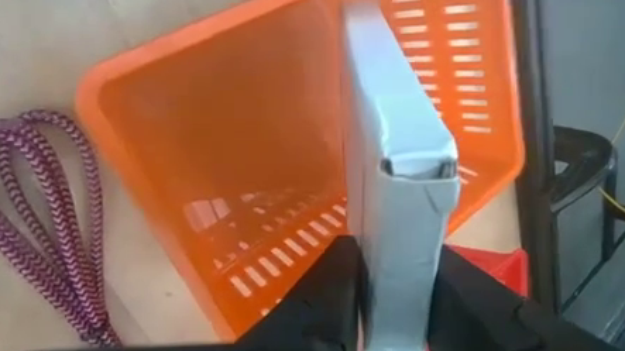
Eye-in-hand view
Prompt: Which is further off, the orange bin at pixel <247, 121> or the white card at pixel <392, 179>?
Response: That's the orange bin.

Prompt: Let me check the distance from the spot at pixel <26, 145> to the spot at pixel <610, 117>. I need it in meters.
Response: Straight line: 2.594 m.

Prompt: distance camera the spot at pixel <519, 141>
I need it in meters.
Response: 0.203 m from the camera.

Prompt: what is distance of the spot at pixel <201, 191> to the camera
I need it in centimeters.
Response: 18.2 cm from the camera.

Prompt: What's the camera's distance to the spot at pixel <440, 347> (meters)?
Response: 0.083 m from the camera.

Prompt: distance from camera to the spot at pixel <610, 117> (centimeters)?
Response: Looks like 218.4 cm.

